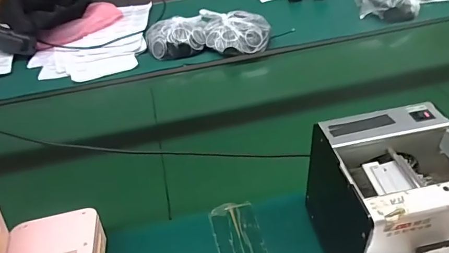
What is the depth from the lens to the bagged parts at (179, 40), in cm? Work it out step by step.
Edges: (145, 37), (205, 37)
Physical size across the view ~ 13.6 cm
Apparent size = 205 - 145 = 60 px
Focal length ~ 380 px
Distance from the camera = focal length * physical size / apparent size = 380 * 13.6 / 60 = 86.1 cm
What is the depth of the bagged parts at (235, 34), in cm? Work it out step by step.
Edges: (203, 29), (270, 31)
Physical size across the view ~ 14.8 cm
Apparent size = sqrt((270 - 203)**2 + (31 - 29)**2) = 67 px
Distance from the camera = focal length * physical size / apparent size = 380 * 14.8 / 67 = 83.9 cm
